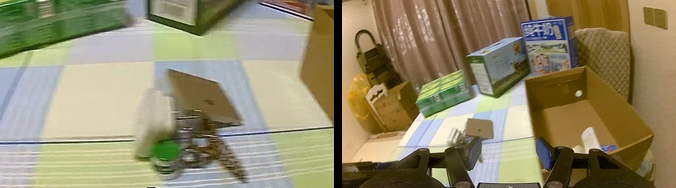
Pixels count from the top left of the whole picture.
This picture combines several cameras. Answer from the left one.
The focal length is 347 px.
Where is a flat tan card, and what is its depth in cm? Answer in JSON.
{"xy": [205, 97], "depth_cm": 44.4}
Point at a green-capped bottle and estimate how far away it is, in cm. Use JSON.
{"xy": [166, 158], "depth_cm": 35.7}
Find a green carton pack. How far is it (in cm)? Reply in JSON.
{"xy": [52, 4], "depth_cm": 50.9}
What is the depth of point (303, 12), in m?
0.74
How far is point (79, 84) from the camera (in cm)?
48.1
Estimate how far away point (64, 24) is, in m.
0.54
